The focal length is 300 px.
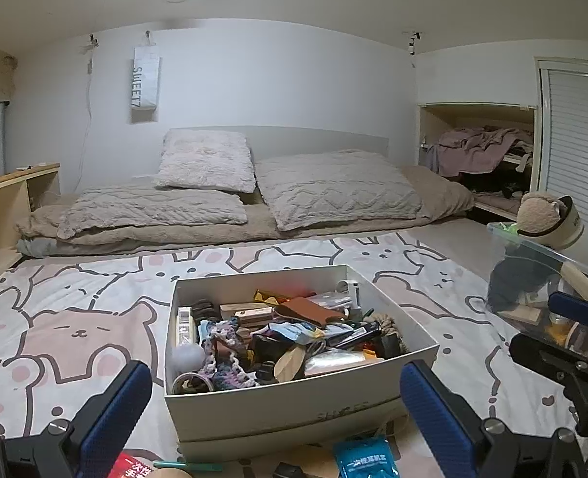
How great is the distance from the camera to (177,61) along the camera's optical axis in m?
1.12

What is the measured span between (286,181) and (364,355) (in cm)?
92.2

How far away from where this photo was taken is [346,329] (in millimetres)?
371

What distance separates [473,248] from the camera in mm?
967

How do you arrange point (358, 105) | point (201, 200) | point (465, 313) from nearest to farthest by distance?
point (465, 313) → point (201, 200) → point (358, 105)

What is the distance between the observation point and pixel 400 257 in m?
0.88

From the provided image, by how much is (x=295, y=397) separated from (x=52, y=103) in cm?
155.0

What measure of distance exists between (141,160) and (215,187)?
1.467 ft

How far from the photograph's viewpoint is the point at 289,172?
120.8 cm

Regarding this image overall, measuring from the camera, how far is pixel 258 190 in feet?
4.04

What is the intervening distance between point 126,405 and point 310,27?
164.7 cm

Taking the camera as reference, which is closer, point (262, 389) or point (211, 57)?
point (262, 389)

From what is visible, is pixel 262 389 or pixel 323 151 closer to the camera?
pixel 262 389

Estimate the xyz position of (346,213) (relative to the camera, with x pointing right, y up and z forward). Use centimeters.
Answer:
(19.9, 9.7, 112.5)

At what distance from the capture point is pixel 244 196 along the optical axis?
1179 mm

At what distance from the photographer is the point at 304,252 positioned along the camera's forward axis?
0.90m

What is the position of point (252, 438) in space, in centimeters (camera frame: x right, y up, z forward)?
(-4.1, -20.3, 25.5)

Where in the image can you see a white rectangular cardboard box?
(295, 405)
